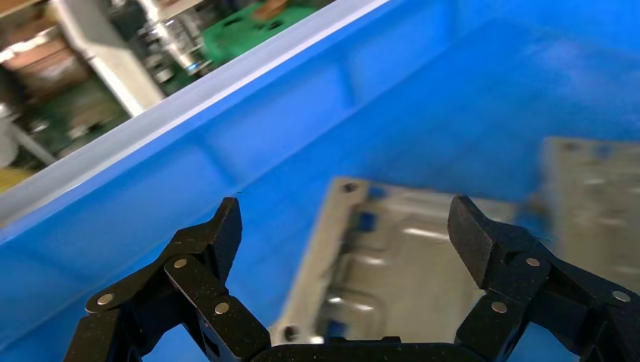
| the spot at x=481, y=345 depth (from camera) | 0.074 metres |
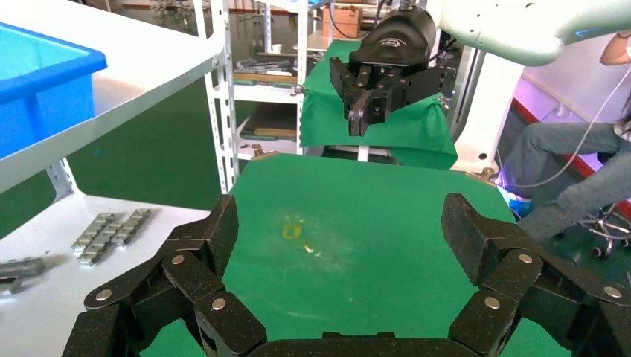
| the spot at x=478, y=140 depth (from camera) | 1.727 metres |
